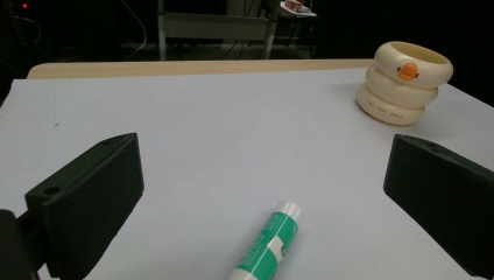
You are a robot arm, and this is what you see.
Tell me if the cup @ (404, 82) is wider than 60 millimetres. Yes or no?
Yes
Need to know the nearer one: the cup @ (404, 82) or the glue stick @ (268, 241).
glue stick
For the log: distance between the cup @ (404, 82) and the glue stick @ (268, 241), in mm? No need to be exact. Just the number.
297
